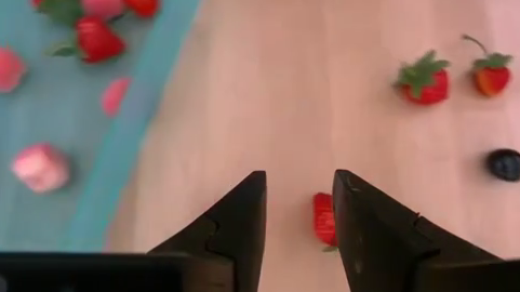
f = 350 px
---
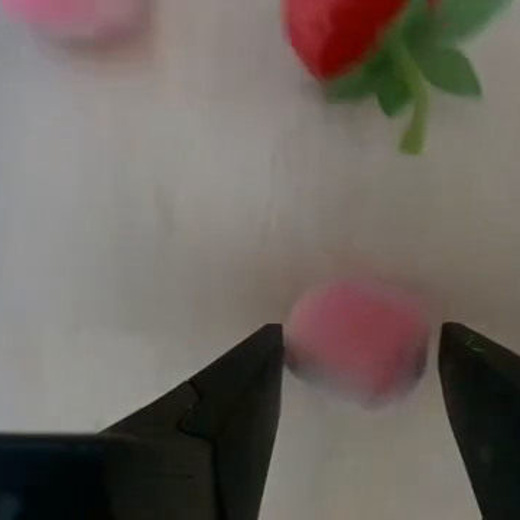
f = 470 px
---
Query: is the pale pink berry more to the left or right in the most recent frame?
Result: Right.
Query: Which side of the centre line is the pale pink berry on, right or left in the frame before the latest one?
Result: Left.
